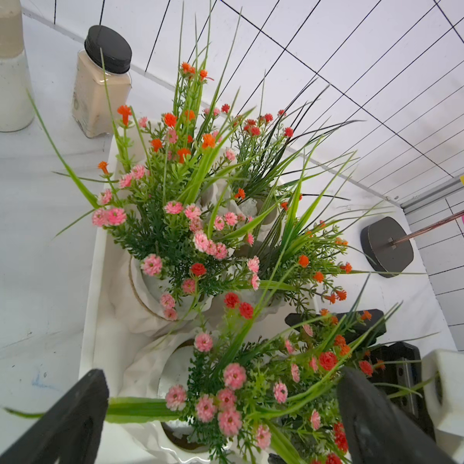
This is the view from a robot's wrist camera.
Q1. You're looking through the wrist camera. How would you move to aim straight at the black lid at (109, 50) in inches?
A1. left 3.9, then up 4.8

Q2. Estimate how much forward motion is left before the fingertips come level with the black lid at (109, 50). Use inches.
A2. 9.0

